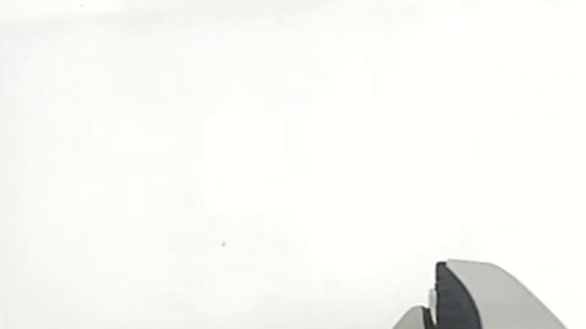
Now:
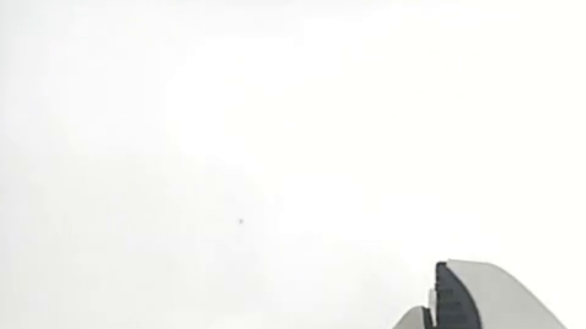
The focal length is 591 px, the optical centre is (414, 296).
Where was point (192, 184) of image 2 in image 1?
[323, 20]
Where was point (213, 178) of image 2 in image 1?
[352, 12]
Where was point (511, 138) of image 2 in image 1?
out of view
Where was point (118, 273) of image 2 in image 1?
[221, 151]
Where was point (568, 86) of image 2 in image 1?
out of view
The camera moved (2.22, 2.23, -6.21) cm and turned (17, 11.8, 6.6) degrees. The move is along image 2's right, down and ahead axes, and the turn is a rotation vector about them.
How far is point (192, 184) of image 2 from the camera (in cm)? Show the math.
Same point in image 1: (323, 20)
Lens distortion: small
With the camera's turn undone = (323, 20) rotated by (-17, -11.8, -6.6) degrees = (185, 222)
Disparity in y = 222 - 184 = 38 px
Pixels from centre = 222 - 296 = -74 px
Depth = (focal length * move down - pixels from centre * move ahead) / disparity = (591 * 2.23 - (-74) * (-6.21)) / 38 = (1317.93 - 459.54) / 38 = 858.39 / 38 = 22.6 cm
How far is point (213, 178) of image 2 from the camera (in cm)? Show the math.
Same point in image 1: (352, 12)
Lens distortion: small
With the camera's turn undone = (352, 12) rotated by (-17, -11.8, -6.6) degrees = (214, 213)
Disparity in y = 213 - 178 = 35 px
Pixels from centre = 213 - 296 = -83 px
Depth = (focal length * move down - pixels from centre * move ahead) / disparity = (591 * 2.23 - (-83) * (-6.21)) / 35 = (1317.93 - 515.43) / 35 = 802.5 / 35 = 22.9 cm
